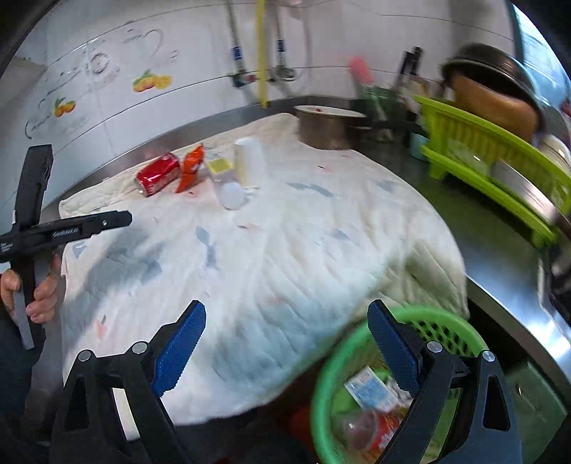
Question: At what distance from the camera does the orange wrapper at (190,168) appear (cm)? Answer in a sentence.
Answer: The orange wrapper at (190,168) has a depth from the camera of 38.1 centimetres.

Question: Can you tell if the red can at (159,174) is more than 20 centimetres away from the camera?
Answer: yes

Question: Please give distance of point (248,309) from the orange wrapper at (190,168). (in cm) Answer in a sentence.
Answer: The distance from point (248,309) to the orange wrapper at (190,168) is 30.6 centimetres.

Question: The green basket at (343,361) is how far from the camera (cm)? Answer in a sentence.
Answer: Looking through the camera, the green basket at (343,361) is about 23.3 centimetres away.

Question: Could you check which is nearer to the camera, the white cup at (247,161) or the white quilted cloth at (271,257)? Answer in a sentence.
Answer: Depth-wise, of the white cup at (247,161) and the white quilted cloth at (271,257), the nearer is the white quilted cloth.

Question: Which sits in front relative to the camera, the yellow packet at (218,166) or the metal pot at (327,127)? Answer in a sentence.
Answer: Of the yellow packet at (218,166) and the metal pot at (327,127), the shallower in depth is the yellow packet.

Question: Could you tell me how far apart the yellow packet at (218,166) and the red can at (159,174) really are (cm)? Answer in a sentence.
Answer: The distance separating the yellow packet at (218,166) and the red can at (159,174) is roughly 17.5 centimetres.

